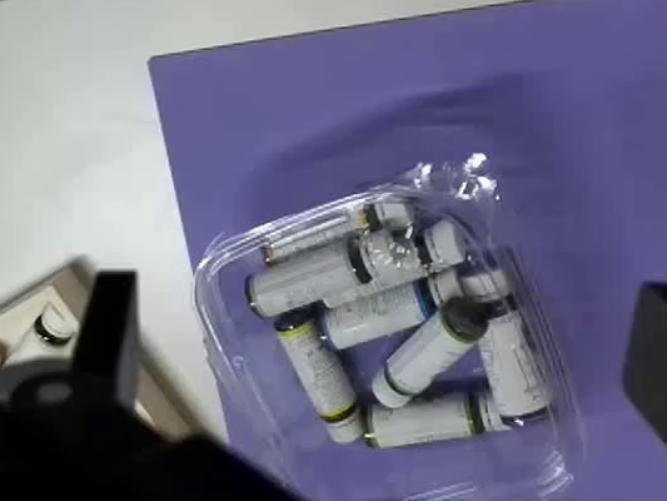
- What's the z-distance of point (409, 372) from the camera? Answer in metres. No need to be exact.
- Estimated at 0.50 m.
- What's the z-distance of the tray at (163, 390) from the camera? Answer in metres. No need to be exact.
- Estimated at 0.56 m.
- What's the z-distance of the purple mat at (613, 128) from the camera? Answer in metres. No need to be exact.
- Estimated at 0.47 m.
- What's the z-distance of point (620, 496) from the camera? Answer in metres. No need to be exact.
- Estimated at 0.55 m.
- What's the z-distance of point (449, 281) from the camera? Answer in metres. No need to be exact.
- Estimated at 0.49 m.
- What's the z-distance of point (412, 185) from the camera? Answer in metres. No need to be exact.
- Estimated at 0.49 m.
